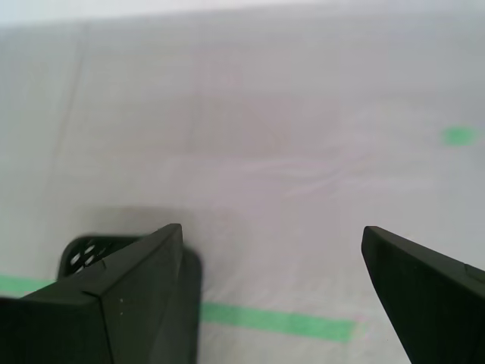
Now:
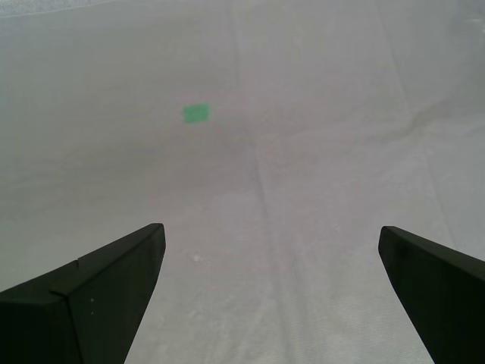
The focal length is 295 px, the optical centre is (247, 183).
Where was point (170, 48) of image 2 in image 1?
[423, 65]
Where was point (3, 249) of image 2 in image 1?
[260, 222]
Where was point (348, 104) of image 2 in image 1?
out of view
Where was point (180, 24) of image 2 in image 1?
[435, 43]
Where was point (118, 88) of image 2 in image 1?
[370, 97]
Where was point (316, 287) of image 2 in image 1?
out of view
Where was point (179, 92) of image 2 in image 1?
[431, 110]
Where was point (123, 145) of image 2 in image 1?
[373, 151]
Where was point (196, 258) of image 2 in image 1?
hidden
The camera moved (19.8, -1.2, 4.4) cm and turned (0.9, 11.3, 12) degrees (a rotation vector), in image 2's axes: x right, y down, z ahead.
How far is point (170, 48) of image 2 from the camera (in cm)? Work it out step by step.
Same point in image 1: (423, 65)
Lens distortion: small
Without the rotation = (423, 65) rotated by (-0.9, -11.3, -12) degrees = (327, 54)
Shift in x = 327 - 170 = 157 px
Pixels from centre = 327 - 247 = 80 px
Depth = (focal length * move right - pixels from centre * move ahead) / shift = (295 * 19.8 - 80 * 4.4) / 157 = (5841 - 352) / 157 = 5489 / 157 = 35.0 cm
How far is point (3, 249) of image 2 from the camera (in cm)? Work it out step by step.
Same point in image 1: (260, 222)
Lens distortion: small
Without the rotation = (260, 222) rotated by (-0.9, -11.3, -12) degrees = (210, 230)
Shift in x = 210 - 3 = 207 px
Pixels from centre = 210 - 247 = -37 px
Depth = (focal length * move right - pixels from centre * move ahead) / shift = (295 * 19.8 - (-37) * 4.4) / 207 = (5841 - (-162.8)) / 207 = 6003.8 / 207 = 29.0 cm
